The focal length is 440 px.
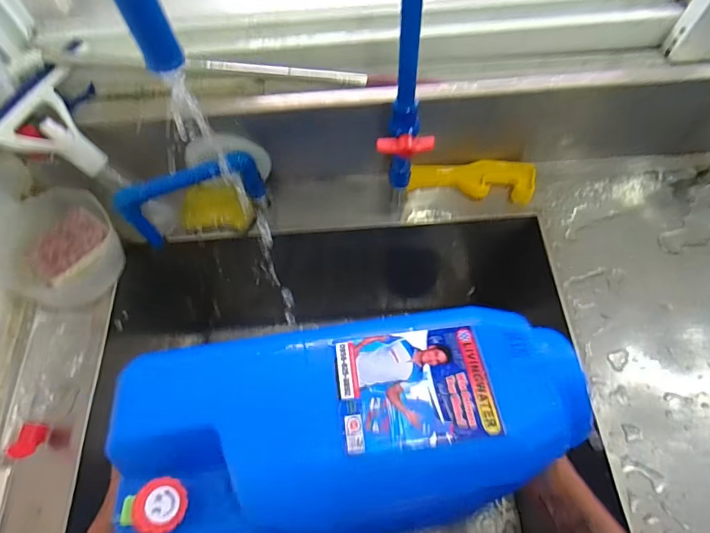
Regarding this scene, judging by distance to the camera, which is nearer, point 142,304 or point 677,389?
point 677,389

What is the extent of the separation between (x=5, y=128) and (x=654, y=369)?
2.687 ft

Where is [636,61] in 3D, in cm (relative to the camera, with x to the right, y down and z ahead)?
(38.4, -27.9, 59.7)

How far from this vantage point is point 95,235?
584mm

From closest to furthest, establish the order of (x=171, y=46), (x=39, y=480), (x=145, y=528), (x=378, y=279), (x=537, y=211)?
(x=171, y=46), (x=145, y=528), (x=39, y=480), (x=537, y=211), (x=378, y=279)

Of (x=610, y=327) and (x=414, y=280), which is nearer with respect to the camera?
(x=610, y=327)

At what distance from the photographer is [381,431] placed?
35.5cm

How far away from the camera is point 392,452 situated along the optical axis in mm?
348

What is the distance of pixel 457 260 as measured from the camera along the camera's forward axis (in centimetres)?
101.4

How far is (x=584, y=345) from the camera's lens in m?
0.553

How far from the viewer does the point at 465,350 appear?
0.396 m

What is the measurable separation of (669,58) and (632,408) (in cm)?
45.6

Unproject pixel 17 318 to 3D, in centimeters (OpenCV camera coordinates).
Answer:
(-44.3, 6.8, 57.4)

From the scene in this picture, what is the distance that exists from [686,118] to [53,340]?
36.94 inches

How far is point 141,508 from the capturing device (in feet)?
1.112

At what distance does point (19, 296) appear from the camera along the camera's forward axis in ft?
1.905

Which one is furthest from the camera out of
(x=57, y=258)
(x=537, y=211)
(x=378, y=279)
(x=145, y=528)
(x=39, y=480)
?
(x=378, y=279)

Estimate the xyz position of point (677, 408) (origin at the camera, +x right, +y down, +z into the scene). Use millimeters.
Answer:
(379, 167, 515)

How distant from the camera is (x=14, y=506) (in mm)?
490

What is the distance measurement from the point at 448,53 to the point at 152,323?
0.576 m

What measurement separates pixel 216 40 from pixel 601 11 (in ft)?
1.619

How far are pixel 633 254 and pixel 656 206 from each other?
97 millimetres

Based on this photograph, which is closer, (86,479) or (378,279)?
(86,479)
